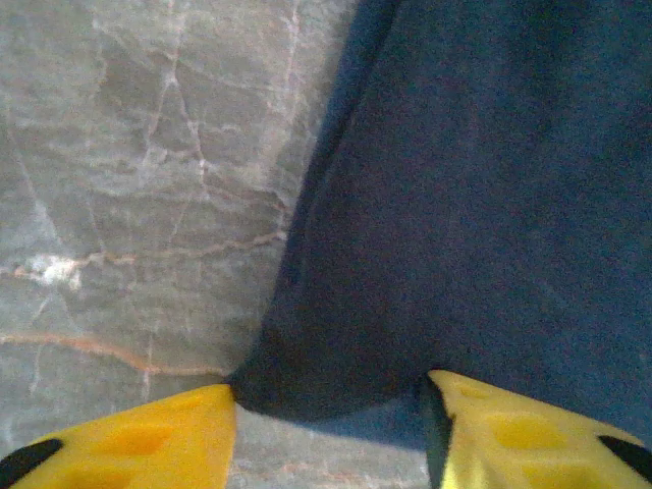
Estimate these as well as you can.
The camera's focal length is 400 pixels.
Input: I want the one farther from the camera, pixel (151, 123) or pixel (618, 328).
Output: pixel (618, 328)
Input: Find the depth of pixel (179, 270). Measure in inches. Round it. Leave out the unit.
Output: 3
Input: Quick sanity check: pixel (128, 209) more than 7 inches out from the camera? (Y/N)
Output: N
Input: Find out if pixel (101, 156) is farther than 6 inches from the camera
(Y/N)
Output: N
Input: Pixel (101, 156) is how far from pixel (179, 270)? Measure in inches. Round it. Leave out the unit.
Output: 1
Input: Pixel (414, 181): more than 7.3 inches from the lens or not? (Y/N)
Output: N
Input: what depth is pixel (336, 259) at
Measure in inches. Round it. Leave out the unit.
Output: 4
